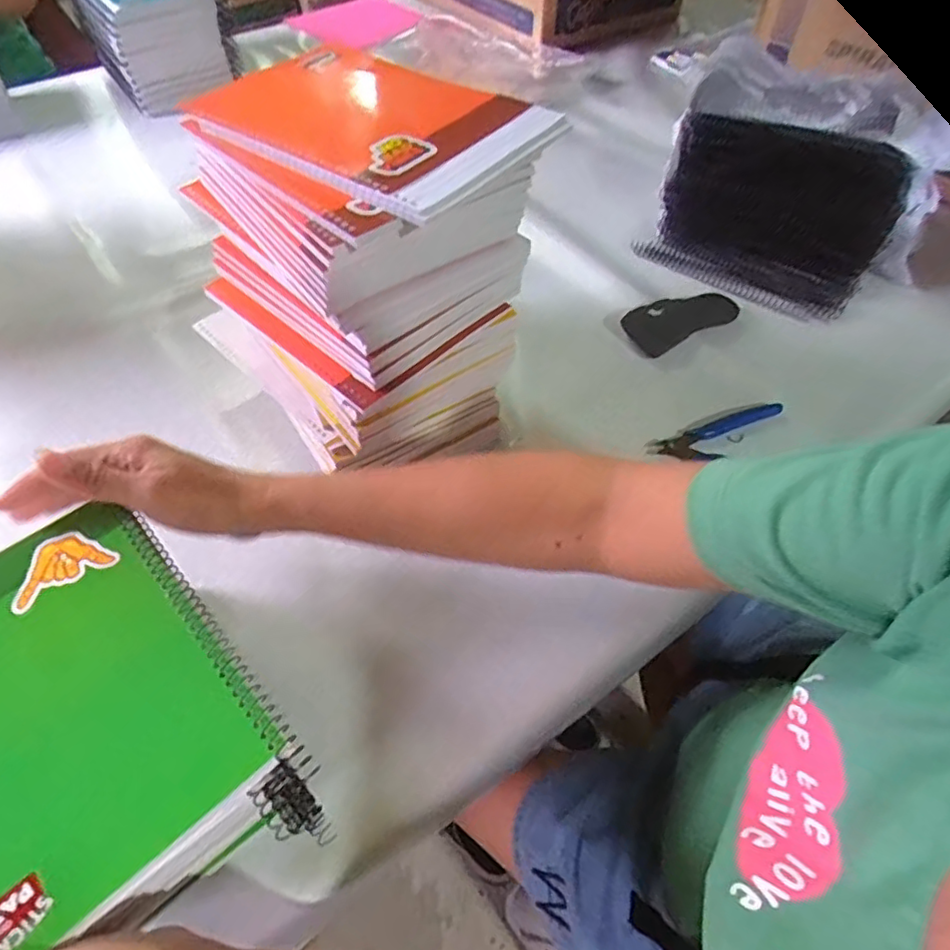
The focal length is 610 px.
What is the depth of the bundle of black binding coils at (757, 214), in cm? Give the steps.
Edges: (669, 164), (887, 243)
Real span ≈ 25.9 cm
Apparent span = √((887 − 669)² + (243 − 164)²) = 232 px
Distance = focal length × real span ÷ apparent span = 610 × 25.9 ÷ 232 = 68.1 cm
